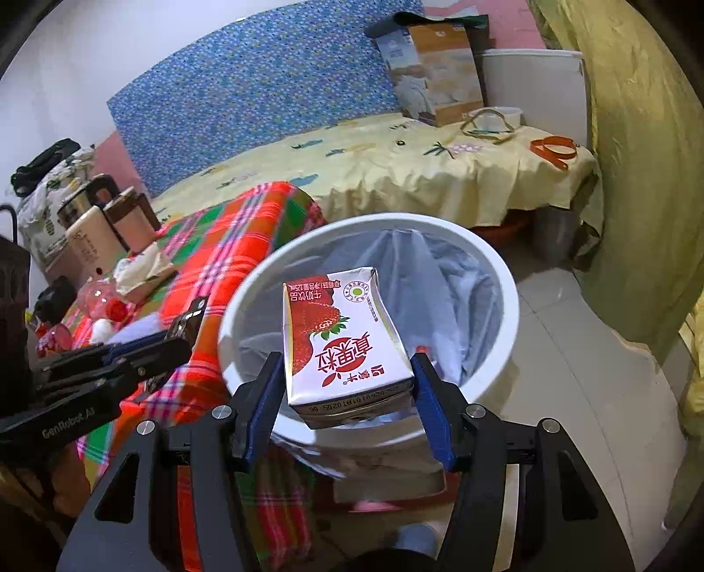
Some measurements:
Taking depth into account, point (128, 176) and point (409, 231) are 1.87 m apart.
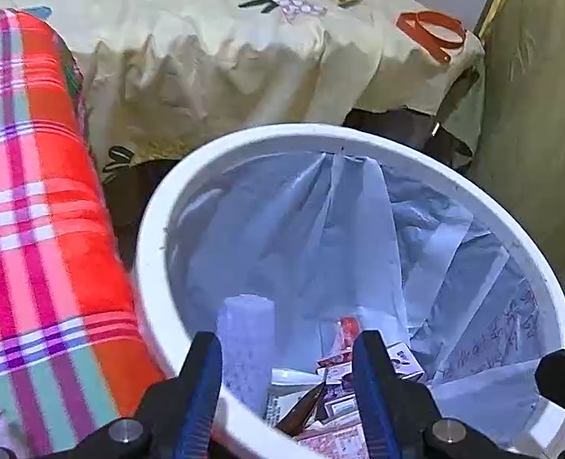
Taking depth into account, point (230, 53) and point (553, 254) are 0.80 m apart.
